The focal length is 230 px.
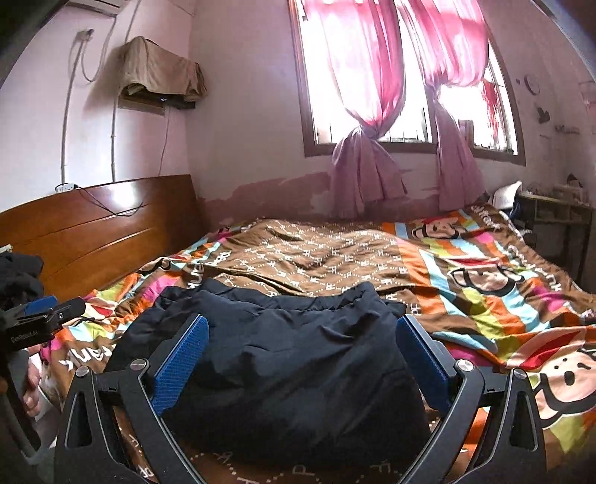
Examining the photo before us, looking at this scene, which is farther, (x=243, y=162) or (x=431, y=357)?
(x=243, y=162)

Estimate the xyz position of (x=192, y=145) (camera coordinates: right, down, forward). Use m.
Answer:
(-0.851, -0.836, 1.535)

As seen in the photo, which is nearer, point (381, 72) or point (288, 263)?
point (288, 263)

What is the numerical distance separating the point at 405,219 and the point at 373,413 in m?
1.368

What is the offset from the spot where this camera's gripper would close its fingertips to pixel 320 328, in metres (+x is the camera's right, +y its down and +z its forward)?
(0.030, 0.081, 0.204)

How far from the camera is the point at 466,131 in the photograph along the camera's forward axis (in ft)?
3.612

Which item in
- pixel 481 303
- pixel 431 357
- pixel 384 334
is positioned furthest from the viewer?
pixel 481 303

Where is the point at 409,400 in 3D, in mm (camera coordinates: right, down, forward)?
(129, 175, 204)

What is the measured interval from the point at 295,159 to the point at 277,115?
13.69 inches

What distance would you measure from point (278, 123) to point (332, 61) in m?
0.574

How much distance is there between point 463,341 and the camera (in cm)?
32.3

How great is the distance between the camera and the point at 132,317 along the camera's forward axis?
604 millimetres

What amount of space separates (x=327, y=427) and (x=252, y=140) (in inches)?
64.17

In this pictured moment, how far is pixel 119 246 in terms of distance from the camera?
89.0cm

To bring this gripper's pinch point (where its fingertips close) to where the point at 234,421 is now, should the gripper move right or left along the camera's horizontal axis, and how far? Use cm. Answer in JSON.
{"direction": "left", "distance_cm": 8.0}

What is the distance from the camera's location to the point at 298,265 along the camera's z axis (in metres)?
0.794

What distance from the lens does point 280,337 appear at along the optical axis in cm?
32.5

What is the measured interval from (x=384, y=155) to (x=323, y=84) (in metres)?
0.635

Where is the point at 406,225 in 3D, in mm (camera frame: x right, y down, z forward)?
(604, -143, 1184)

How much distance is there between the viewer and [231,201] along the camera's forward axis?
1.625 metres

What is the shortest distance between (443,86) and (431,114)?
0.276m

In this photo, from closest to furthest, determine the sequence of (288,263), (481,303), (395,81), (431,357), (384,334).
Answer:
(431,357), (384,334), (481,303), (288,263), (395,81)

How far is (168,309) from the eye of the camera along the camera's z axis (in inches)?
15.34

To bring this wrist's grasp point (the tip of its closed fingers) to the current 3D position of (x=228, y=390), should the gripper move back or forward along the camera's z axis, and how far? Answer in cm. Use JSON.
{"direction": "forward", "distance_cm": 11.2}

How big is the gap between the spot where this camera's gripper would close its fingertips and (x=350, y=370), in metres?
0.182

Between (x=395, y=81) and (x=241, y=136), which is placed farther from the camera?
(x=241, y=136)

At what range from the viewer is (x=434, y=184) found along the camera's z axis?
4.163 feet
